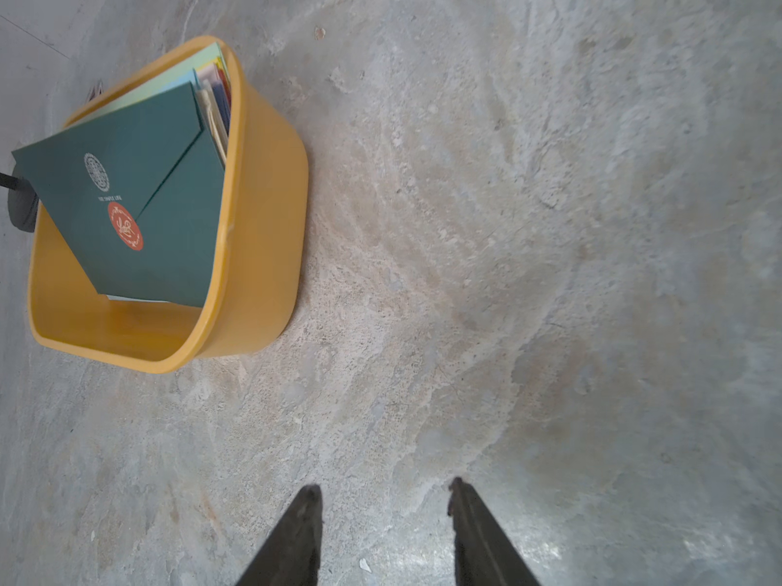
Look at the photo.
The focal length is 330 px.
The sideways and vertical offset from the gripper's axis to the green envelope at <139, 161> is 13.9 cm to the left and 7.6 cm up.
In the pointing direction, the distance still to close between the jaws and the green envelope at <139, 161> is 13.6 cm.
